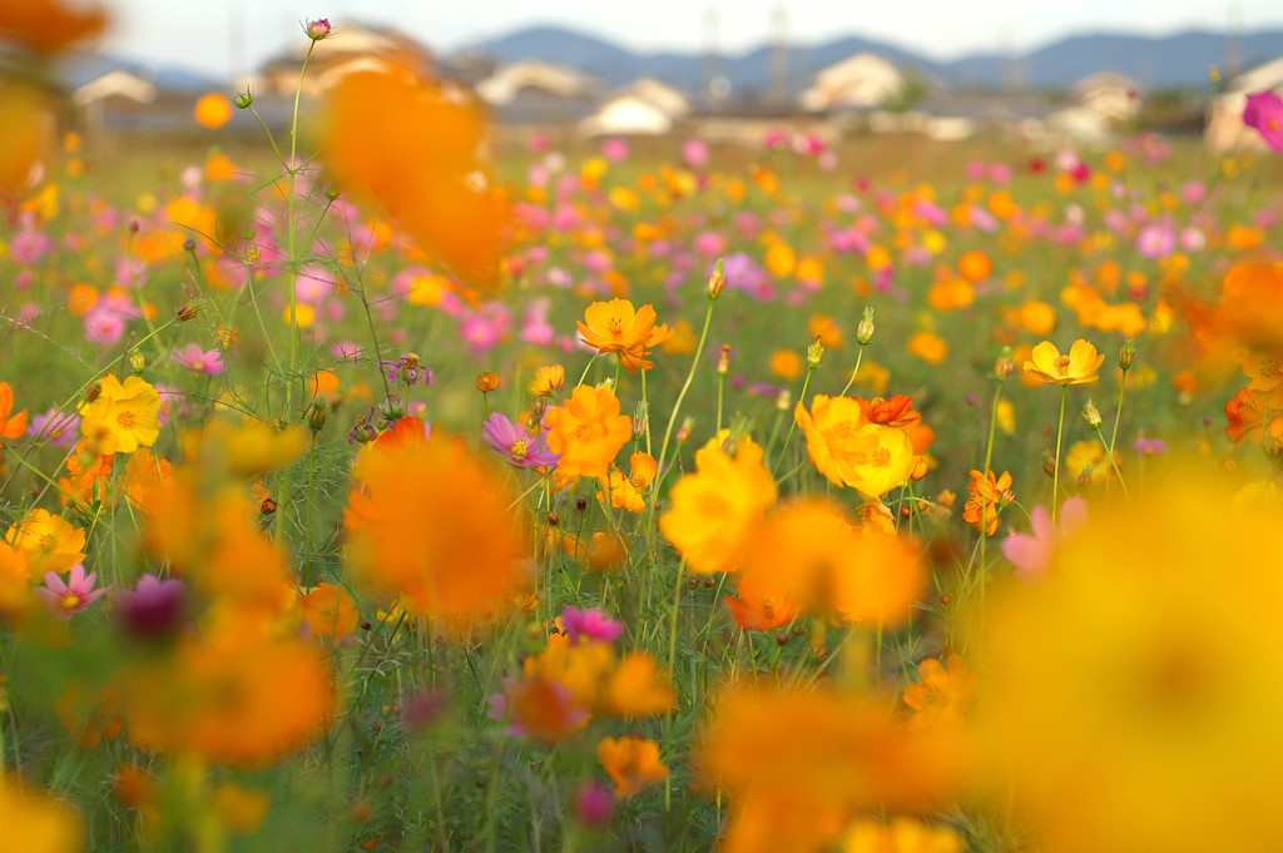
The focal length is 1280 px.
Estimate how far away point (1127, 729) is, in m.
0.28
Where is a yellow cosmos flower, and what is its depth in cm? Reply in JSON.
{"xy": [718, 507], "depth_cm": 44.1}
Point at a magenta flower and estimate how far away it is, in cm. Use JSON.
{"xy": [1043, 540], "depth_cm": 49.7}
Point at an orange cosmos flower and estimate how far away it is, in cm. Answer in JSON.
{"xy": [419, 162], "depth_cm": 32.8}
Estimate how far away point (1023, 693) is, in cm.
27.6
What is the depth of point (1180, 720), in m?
0.28
